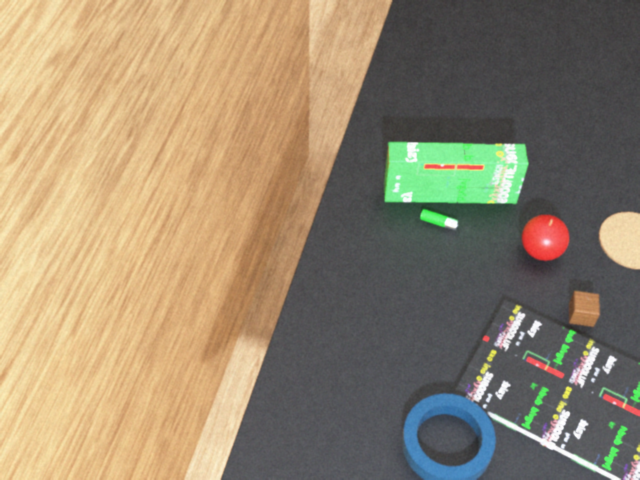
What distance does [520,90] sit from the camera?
4.673ft

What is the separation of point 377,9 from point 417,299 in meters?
1.678

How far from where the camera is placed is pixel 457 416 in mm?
1099

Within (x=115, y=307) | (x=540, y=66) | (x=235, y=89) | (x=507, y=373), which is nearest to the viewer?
(x=507, y=373)

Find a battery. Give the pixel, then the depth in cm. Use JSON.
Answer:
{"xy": [439, 219], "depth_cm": 125.7}

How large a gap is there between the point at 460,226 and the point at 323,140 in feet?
3.807

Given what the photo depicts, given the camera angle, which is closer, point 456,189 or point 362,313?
point 362,313

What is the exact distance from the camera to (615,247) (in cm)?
124.4

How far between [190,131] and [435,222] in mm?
399

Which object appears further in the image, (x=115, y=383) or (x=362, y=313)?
(x=115, y=383)

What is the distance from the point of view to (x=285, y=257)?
2167 millimetres

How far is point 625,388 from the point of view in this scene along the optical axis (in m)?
1.109

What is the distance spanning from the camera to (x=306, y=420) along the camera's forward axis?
109.4 cm

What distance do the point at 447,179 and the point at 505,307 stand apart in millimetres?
196

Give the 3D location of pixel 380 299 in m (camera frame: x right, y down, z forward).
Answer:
(0.079, 0.078, 1.196)

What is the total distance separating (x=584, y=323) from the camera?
117.2 centimetres

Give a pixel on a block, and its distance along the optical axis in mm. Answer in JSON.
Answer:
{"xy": [584, 308], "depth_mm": 1155}

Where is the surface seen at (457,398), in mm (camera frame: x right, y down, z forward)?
(164, 189, 1087)

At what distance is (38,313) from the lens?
1.007m
